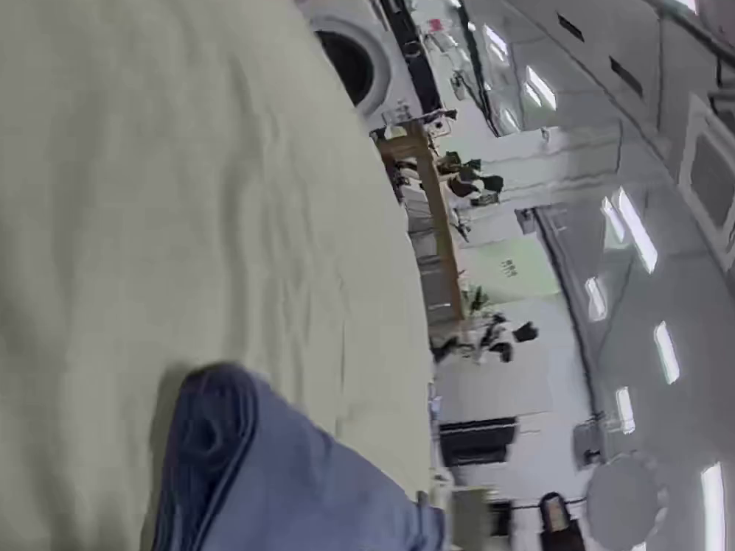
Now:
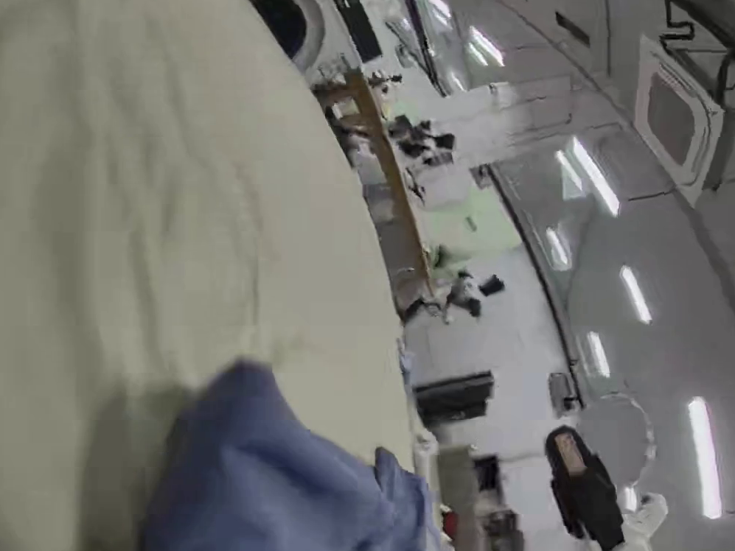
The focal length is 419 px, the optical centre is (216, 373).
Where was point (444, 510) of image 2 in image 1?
[455, 549]
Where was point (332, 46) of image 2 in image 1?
[396, 94]
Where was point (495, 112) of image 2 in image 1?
[545, 156]
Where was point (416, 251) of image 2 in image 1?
[454, 290]
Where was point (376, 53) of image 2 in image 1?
[436, 103]
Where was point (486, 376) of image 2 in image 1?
[511, 421]
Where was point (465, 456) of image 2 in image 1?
[481, 499]
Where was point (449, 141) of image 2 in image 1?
[497, 183]
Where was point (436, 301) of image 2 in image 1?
[470, 343]
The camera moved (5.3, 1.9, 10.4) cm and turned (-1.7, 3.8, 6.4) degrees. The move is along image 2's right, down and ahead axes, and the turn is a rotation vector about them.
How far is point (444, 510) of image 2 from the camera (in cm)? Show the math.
In image 1: (455, 549)
Lens distortion: too large to triangulate
Estimated depth ~ 313.9 cm
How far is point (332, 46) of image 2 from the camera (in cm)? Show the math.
In image 1: (396, 94)
Lens distortion: too large to triangulate
Estimated depth ~ 110.1 cm
